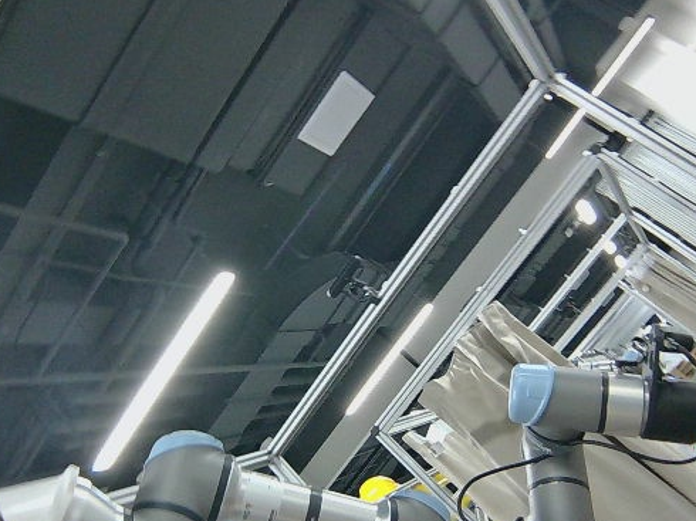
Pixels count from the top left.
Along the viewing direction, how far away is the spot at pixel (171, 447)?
about 99.9 cm
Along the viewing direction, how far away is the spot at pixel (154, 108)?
about 319.7 cm
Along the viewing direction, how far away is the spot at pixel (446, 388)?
about 215.8 cm
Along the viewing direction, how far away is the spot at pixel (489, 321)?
about 204.3 cm
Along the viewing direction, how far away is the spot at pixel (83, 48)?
about 267.4 cm
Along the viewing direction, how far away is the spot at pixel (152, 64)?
about 303.6 cm
